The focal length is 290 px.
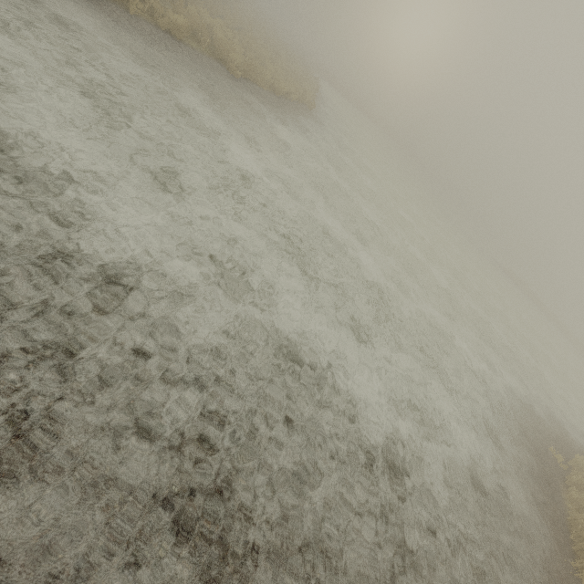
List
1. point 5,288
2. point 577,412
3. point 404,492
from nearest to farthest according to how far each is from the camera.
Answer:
point 5,288 < point 404,492 < point 577,412

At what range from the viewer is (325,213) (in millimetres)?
10070

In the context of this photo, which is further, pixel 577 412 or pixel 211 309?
pixel 577 412

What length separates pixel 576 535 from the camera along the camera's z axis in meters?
7.18

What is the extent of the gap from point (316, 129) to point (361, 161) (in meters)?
5.18

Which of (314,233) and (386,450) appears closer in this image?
(386,450)

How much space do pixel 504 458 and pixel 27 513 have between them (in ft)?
31.4

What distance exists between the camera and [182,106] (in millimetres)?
7895

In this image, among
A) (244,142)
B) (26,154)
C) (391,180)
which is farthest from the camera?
(391,180)

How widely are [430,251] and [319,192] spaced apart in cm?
1010

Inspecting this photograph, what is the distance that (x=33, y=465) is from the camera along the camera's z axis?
2391 millimetres

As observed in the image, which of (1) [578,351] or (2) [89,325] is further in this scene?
(1) [578,351]

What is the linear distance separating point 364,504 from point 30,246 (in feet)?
17.8

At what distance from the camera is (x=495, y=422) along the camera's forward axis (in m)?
8.59

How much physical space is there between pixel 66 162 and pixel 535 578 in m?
10.9

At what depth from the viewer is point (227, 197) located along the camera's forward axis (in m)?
6.70

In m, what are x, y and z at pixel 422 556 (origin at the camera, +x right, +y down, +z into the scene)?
(1.88, 3.82, 4.22)

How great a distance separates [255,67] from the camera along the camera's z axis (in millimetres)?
14305

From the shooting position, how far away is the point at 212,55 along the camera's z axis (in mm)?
12406

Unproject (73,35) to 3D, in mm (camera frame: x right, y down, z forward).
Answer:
(-4912, -5773, 6562)

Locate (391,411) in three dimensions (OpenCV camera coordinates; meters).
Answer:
(1.99, 2.39, 5.81)

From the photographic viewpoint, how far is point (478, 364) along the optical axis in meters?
10.8
